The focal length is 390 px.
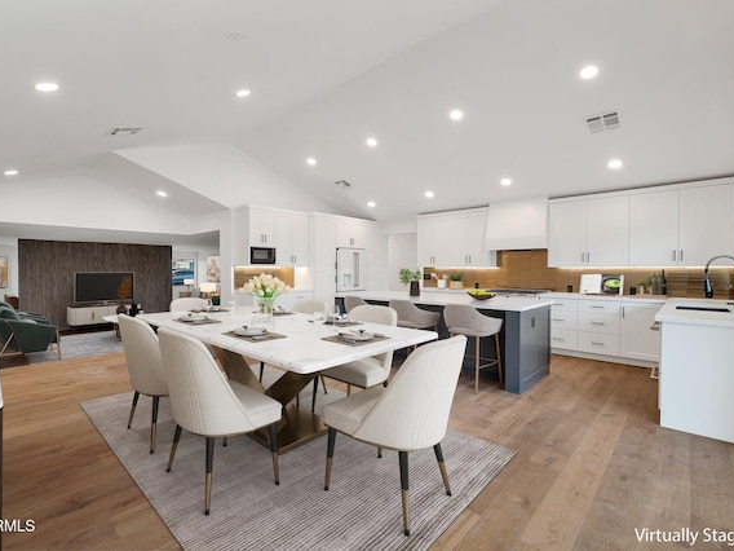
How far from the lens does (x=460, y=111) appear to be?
4441 mm

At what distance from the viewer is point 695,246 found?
4818mm

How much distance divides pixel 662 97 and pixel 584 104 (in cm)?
62

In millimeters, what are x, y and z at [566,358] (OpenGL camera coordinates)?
(2694, -1128, -5410)

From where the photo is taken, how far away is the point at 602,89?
3.72 metres

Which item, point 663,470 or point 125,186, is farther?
point 125,186

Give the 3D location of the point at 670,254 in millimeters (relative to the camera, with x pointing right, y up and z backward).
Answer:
(3741, 263, -4985)

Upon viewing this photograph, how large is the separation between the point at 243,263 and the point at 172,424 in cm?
359

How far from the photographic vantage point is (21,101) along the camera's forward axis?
2.70 meters

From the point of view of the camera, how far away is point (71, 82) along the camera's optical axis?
257 cm

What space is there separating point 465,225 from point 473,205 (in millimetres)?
371

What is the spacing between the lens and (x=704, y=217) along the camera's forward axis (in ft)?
15.7

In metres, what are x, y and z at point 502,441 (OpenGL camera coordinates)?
(0.95, -1.17, -2.81)

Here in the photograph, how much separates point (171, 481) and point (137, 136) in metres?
3.83

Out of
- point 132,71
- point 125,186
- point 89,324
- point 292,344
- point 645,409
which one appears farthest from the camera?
point 89,324

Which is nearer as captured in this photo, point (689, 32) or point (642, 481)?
point (642, 481)

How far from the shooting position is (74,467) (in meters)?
2.39

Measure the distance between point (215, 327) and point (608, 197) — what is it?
17.2ft

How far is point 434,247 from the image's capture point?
7233 mm

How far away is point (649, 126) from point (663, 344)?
2.33 meters

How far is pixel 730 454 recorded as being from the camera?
8.74ft

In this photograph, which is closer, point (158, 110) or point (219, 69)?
point (219, 69)

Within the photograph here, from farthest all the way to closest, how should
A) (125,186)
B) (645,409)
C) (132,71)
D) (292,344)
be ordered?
(125,186)
(645,409)
(132,71)
(292,344)
